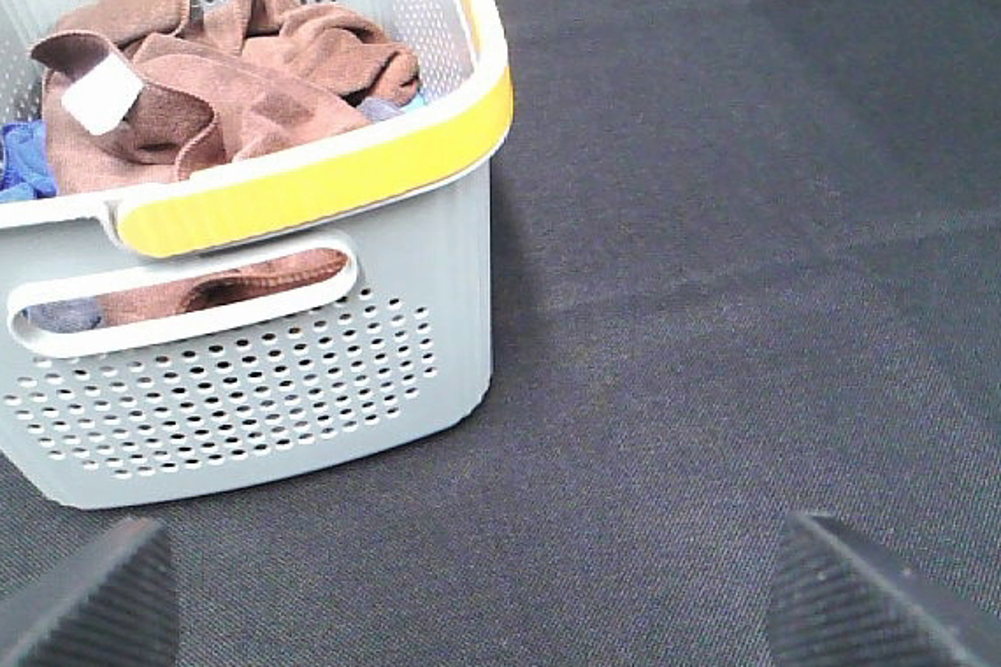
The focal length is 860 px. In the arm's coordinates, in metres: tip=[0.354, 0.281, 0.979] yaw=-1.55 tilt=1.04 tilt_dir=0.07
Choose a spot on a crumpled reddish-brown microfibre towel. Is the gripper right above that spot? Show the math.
Crumpled reddish-brown microfibre towel: at (213, 72)
Where the gripper would land: below the picture
Error right in the picture ≈ -0.157 m
Error up in the picture ≈ 0.385 m
Picture right, in the arm's axes = (cos(yaw), sin(yaw)) = (cos(-1.55), sin(-1.55)) = (0.021, -1.000)
Picture up, in the arm's axes = (-sin(yaw), cos(yaw)) = (1.000, 0.021)
Move = error right × picture right + error up × picture up = -0.157 × (0.021, -1.000) + 0.385 × (1.000, 0.021) = (0.382, 0.165) m
New position = tip + move = (0.354, 0.281) + (0.382, 0.165) = (0.736, 0.446) m
Length of the move = √(0.382² + 0.165²) = 0.416 m
Lined up (within 0.02 m)? 0.416 ≥ 0.02, so no
